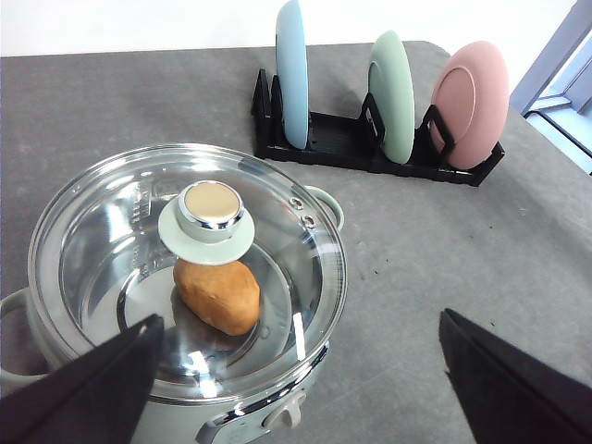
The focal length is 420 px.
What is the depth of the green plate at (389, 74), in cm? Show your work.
Physical span: about 19.4 cm
Edge pixels: (381, 35), (403, 163)
Apparent span = sqrt((403 - 381)^2 + (163 - 35)^2) = 130 px
Distance from the camera = focal length * physical span / apparent span = 420 * 19.4 / 130 = 62.7 cm
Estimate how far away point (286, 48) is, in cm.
51.7
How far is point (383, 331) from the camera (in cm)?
50.6
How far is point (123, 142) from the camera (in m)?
0.587
